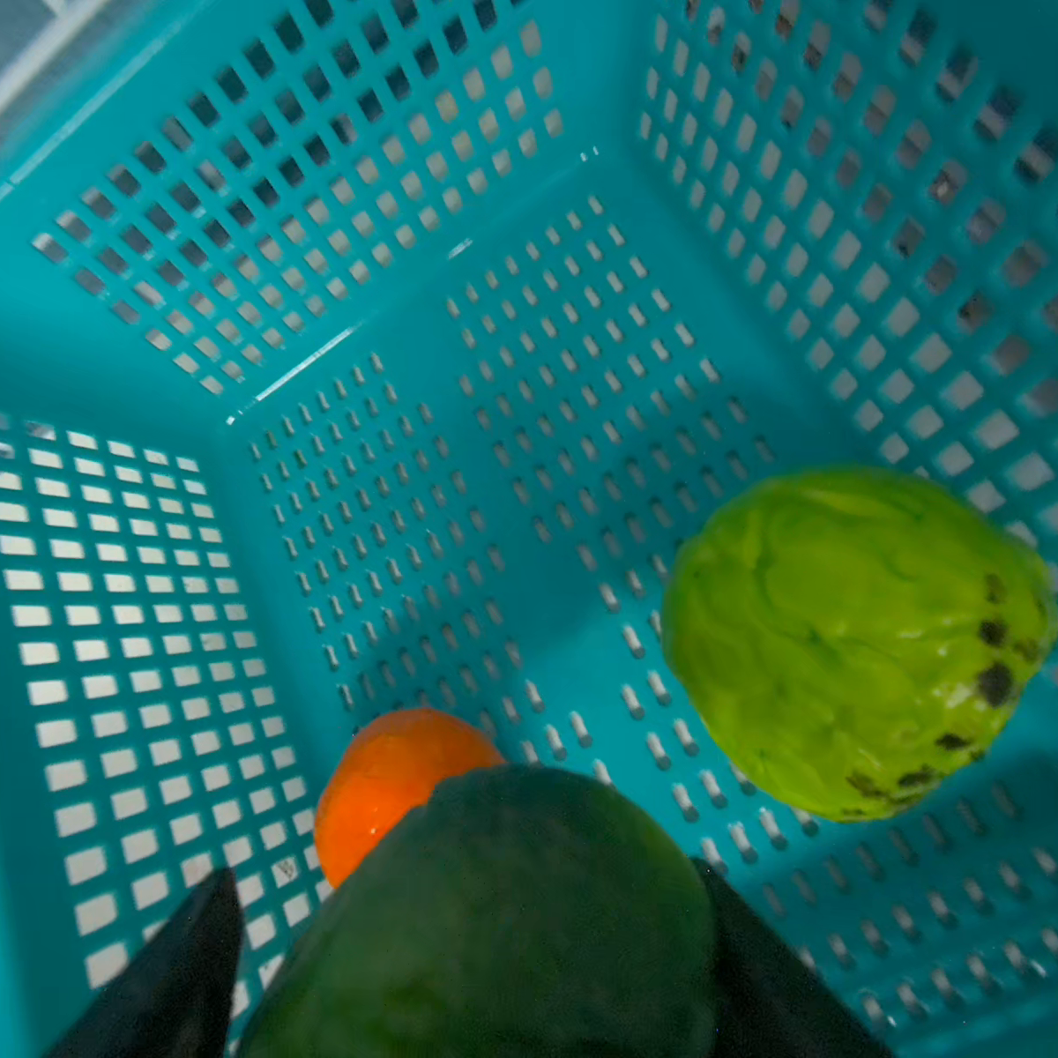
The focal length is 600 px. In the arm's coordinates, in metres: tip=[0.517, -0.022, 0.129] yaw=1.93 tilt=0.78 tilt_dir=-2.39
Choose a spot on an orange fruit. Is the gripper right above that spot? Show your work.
Orange fruit: pixel (384, 778)
Going straight down, the gripper lands at: (441, 892)
Error right in the image ≈ -0.036 m
Error up in the image ≈ 0.010 m
Image right, in the arm's axes = (cos(yaw), sin(yaw)) = (cos(1.93), sin(1.93)) = (-0.352, 0.936)
Image up, in the arm's axes = (-sin(yaw), cos(yaw)) = (-0.936, -0.352)
Move = error right · image right + error up · image up = -0.036 · (-0.352, 0.936) + 0.010 · (-0.936, -0.352) = (0.003, -0.037) m
Target = tip + move = (0.517, -0.022) + (0.003, -0.037) = (0.520, -0.059) m
Distance to move = √(0.003² + (-0.037)²) = 0.037 m
Lined up (within 0.02 m)? 0.037 ≥ 0.02, so no
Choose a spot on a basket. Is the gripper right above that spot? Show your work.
Basket: pixel (100, 596)
Going straight down, the gripper lands at: (441, 892)
Error right in the image ≈ -0.123 m
Error up in the image ≈ 0.058 m
Image right, in the arm's axes = (cos(yaw), sin(yaw)) = (cos(1.93), sin(1.93)) = (-0.352, 0.936)
Image up, in the arm's axes = (-sin(yaw), cos(yaw)) = (-0.936, -0.352)
Move = error right · image right + error up · image up = -0.123 · (-0.352, 0.936) + 0.058 · (-0.936, -0.352) = (-0.011, -0.136) m
Target = tip + move = (0.517, -0.022) + (-0.011, -0.136) = (0.506, -0.158) m
Distance to move = √((-0.011)² + (-0.136)²) = 0.136 m
Lined up (within 0.02 m)? 0.136 ≥ 0.02, so no
